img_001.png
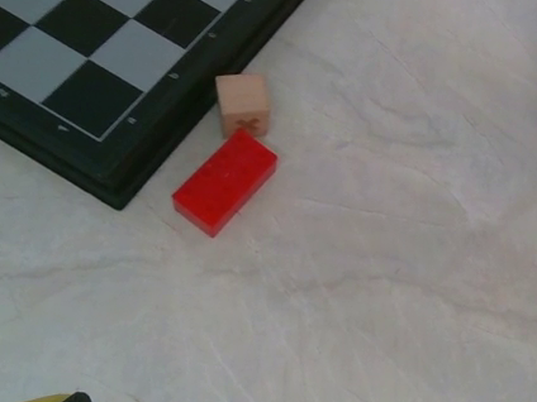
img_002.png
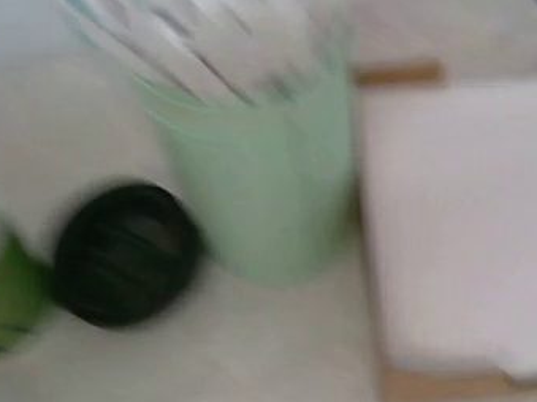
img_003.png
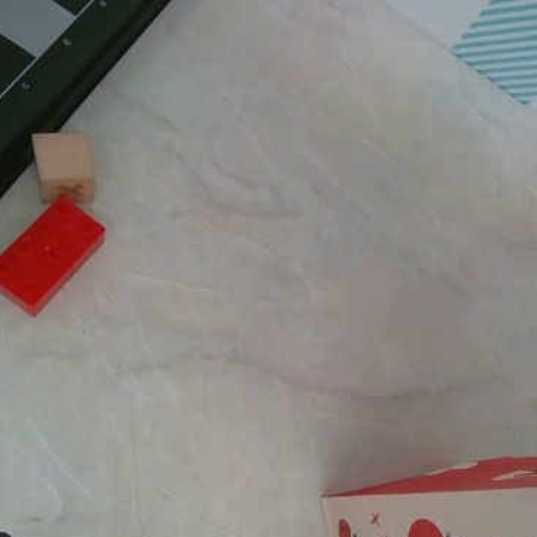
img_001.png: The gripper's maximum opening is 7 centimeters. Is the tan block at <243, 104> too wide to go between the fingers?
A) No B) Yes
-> A
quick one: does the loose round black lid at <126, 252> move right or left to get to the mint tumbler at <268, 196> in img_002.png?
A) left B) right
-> B
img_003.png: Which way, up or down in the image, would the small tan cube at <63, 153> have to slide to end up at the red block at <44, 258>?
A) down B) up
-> A
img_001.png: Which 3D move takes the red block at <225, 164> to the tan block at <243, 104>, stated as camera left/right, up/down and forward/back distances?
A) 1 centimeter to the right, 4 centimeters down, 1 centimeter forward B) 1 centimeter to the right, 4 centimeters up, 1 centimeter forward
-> B
